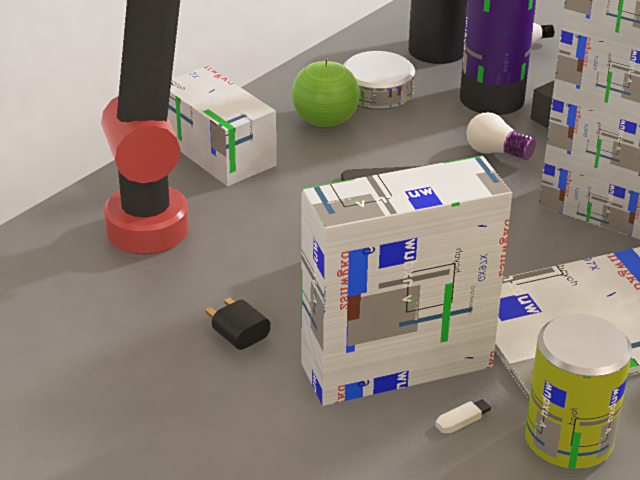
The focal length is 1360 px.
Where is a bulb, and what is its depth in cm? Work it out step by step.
Location: (498, 137)
Edge pixels: (467, 130), (534, 140)
Apparent span = √((534 - 467)² + (140 - 130)²) = 68 px
Physical span ≈ 7.4 cm
Distance from the camera = focal length · physical span / apparent span = 1360 · 7.4 / 68 = 148.0 cm
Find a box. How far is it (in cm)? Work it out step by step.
Location: (401, 277)
Edge pixels: (301, 299), (503, 262)
Apparent span = √((503 - 301)² + (299 - 262)²) = 205 px
Physical span ≈ 17.3 cm
Distance from the camera = focal length · physical span / apparent span = 1360 · 17.3 / 205 = 114.8 cm
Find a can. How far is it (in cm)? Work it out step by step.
Location: (577, 390)
Edge pixels: (564, 467), (589, 315)
Apparent span = √((589 - 564)² + (467 - 315)²) = 154 px
Physical span ≈ 12.7 cm
Distance from the camera = focal length · physical span / apparent span = 1360 · 12.7 / 154 = 112.2 cm
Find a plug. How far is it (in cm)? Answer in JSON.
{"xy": [239, 323], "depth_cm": 122.1}
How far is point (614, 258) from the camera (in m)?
1.330
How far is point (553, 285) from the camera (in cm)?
129.4
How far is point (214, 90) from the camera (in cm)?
146.4
